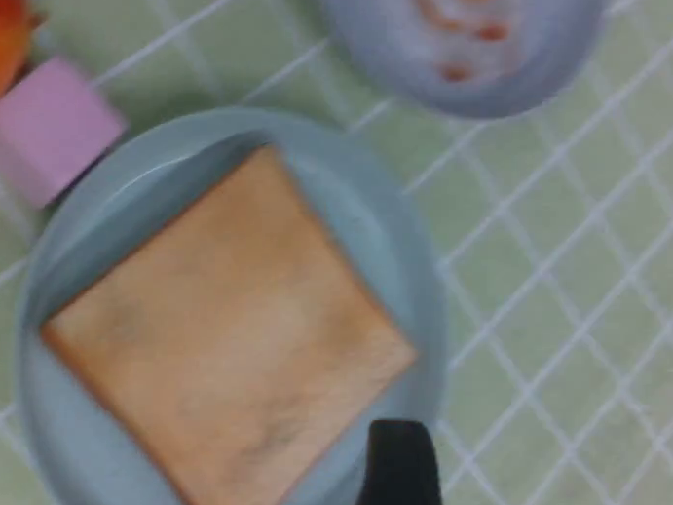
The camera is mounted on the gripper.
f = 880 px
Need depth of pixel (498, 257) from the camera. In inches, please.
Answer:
17.5
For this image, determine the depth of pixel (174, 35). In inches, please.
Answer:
14.7
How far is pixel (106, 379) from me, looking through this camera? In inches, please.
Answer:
12.6
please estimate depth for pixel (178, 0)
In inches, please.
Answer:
14.8
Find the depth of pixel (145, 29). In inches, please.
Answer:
14.4
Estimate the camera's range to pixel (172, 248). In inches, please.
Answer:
13.2
